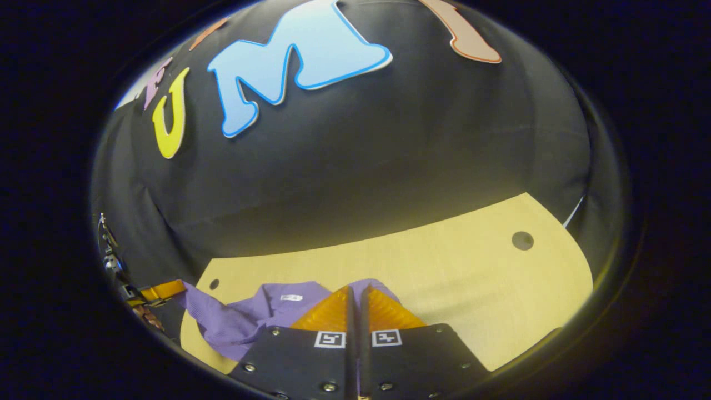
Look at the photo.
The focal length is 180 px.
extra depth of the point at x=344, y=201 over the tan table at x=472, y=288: 5.2 in
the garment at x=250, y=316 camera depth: 10.1 in
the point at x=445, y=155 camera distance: 11.1 in
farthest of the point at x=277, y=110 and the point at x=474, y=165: the point at x=474, y=165
